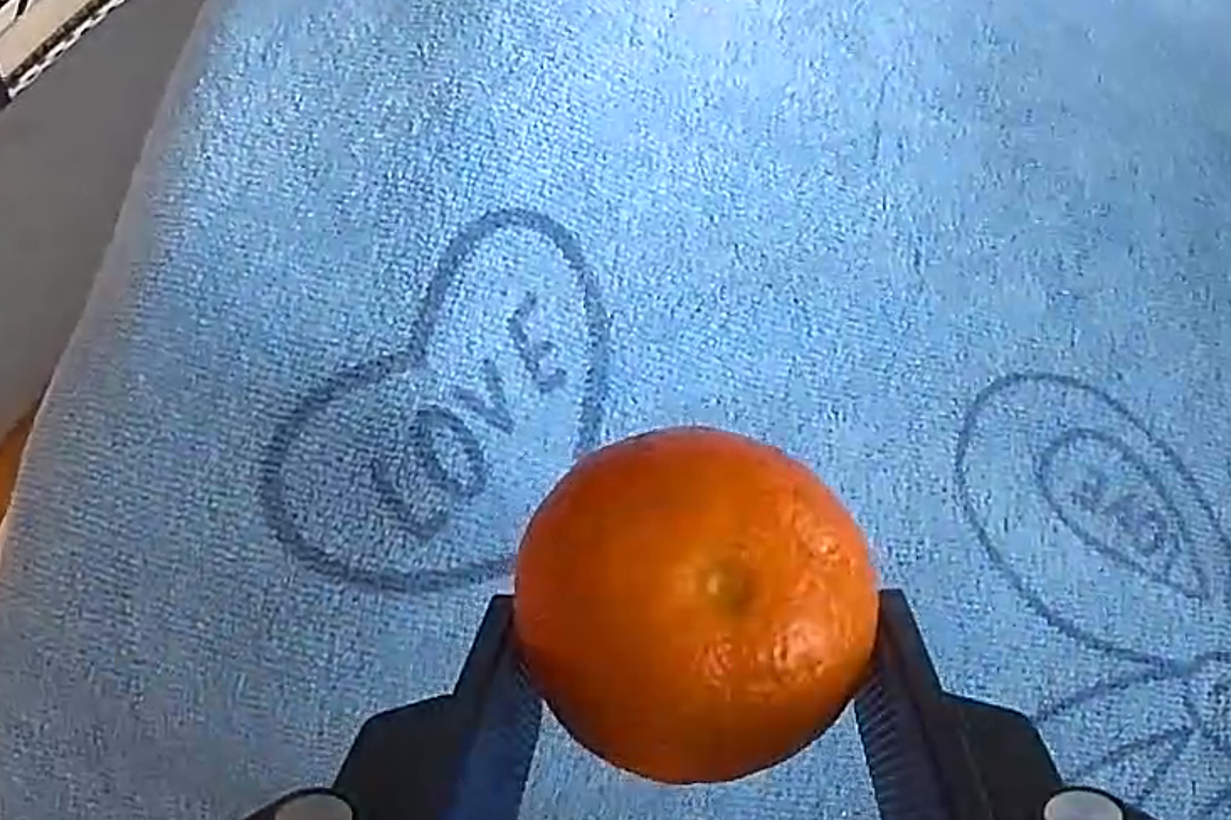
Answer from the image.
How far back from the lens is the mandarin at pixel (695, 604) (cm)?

Close to 10.2cm.

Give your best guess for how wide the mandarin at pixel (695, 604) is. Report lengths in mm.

That'd be about 40mm.

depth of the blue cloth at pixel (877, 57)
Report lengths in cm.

Somewhere near 25.8cm.

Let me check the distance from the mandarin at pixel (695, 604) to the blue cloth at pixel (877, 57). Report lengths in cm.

It's about 19.2cm.

